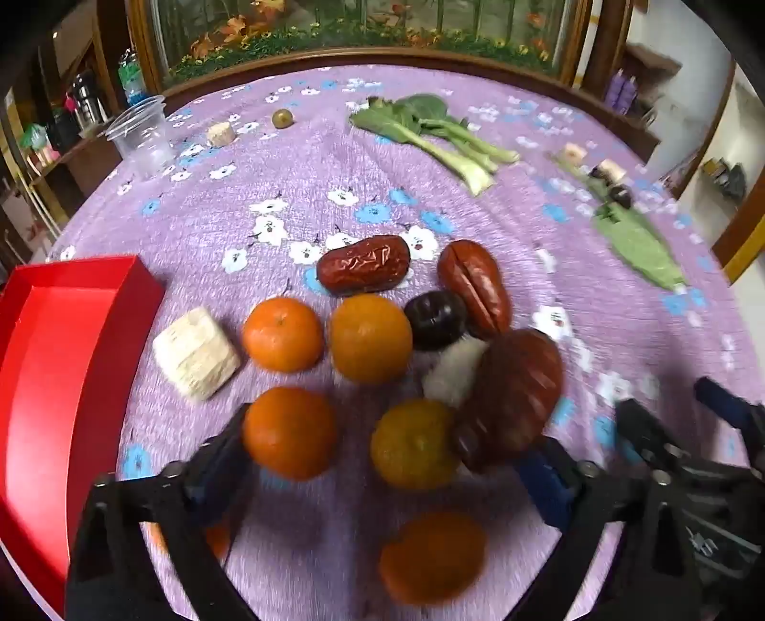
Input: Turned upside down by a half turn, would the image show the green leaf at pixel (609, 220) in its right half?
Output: no
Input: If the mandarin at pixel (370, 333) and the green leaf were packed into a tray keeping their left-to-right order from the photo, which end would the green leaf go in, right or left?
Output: right
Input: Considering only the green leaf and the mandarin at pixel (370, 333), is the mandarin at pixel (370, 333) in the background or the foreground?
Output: the foreground
